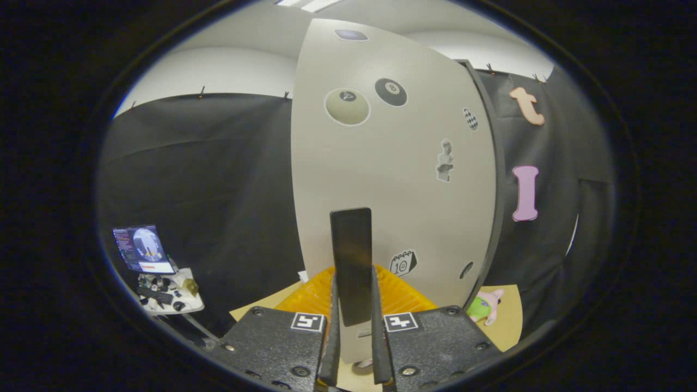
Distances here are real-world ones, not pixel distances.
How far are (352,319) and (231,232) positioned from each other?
103.4cm

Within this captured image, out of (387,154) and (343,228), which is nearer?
(343,228)

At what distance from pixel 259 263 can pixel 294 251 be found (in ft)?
0.911

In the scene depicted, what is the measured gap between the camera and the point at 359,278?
12.9 cm

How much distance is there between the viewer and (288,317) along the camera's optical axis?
6.1 centimetres

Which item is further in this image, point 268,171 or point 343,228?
point 268,171

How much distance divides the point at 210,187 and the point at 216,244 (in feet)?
1.242

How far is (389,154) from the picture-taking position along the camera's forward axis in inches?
6.02

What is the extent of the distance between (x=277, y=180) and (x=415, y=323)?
3.922 feet

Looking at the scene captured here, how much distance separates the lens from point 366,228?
126 mm

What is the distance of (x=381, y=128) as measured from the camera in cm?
14.8

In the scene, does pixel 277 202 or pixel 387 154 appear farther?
pixel 277 202

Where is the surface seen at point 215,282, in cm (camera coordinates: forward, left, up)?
(74.9, 85.8, -57.0)

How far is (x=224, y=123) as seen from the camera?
2.562 feet

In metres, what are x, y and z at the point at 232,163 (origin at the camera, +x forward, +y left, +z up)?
(0.867, 0.722, 0.275)

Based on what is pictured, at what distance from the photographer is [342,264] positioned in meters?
0.124

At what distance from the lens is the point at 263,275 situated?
99.5 centimetres

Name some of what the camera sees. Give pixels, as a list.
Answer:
- monitor (142, 249)
- dark strip (499, 190)
- shoe cabinet door (381, 179)
- tan mat (509, 322)
